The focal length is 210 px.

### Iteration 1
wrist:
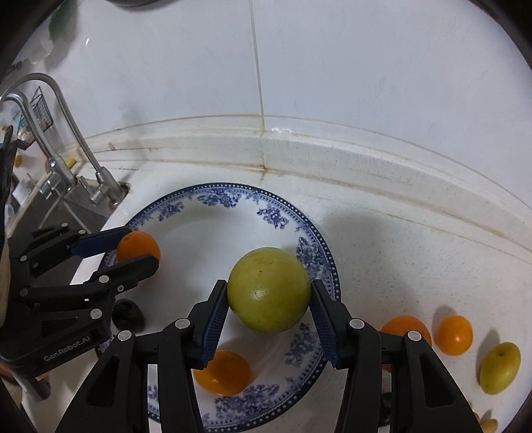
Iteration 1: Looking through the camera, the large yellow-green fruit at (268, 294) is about 10 cm away.
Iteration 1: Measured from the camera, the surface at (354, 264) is 15 cm away.

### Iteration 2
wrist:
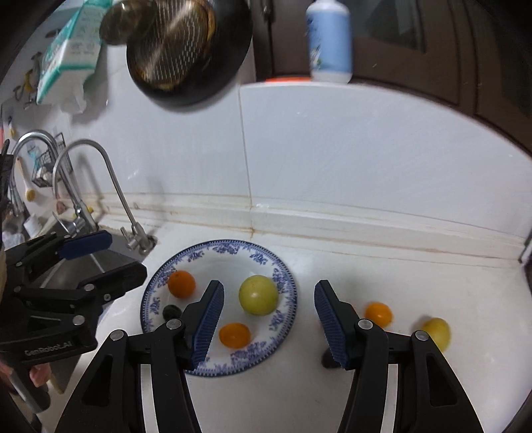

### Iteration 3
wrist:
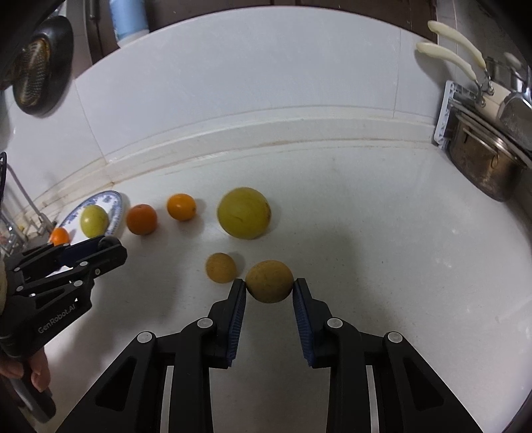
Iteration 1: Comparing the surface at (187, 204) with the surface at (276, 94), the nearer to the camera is the surface at (276, 94).

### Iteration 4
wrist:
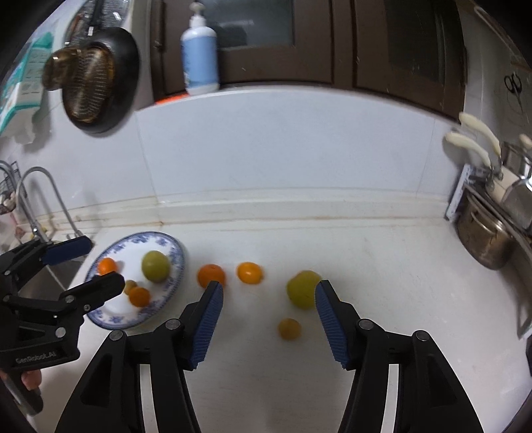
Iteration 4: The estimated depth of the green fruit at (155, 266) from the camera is 26 cm.
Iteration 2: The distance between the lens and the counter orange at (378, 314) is 19 cm.

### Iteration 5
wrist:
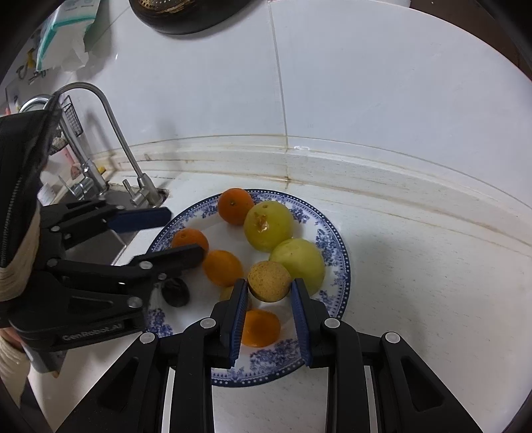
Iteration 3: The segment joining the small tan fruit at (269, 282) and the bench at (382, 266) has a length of 12 cm.
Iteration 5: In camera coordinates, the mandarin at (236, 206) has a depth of 21 cm.
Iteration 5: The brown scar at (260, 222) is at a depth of 17 cm.
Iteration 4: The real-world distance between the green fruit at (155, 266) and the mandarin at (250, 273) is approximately 14 cm.
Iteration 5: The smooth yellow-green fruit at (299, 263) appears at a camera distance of 14 cm.
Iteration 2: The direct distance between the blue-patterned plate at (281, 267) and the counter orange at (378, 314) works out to 14 cm.
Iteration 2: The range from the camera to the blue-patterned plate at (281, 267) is 28 cm.
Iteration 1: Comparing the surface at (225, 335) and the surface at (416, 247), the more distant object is the surface at (416, 247).
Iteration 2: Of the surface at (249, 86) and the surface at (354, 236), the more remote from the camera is the surface at (354, 236).
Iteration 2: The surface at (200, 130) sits 28 cm from the camera.
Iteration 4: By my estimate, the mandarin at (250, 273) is 27 cm from the camera.
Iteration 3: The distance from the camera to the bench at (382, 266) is 16 cm.
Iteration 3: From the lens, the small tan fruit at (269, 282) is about 10 cm away.
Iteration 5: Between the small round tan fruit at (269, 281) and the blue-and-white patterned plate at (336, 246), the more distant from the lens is the blue-and-white patterned plate.
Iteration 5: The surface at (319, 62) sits 16 cm from the camera.
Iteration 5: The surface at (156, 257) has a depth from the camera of 11 cm.
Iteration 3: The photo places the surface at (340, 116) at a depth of 30 cm.
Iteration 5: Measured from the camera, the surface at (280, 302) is 16 cm away.
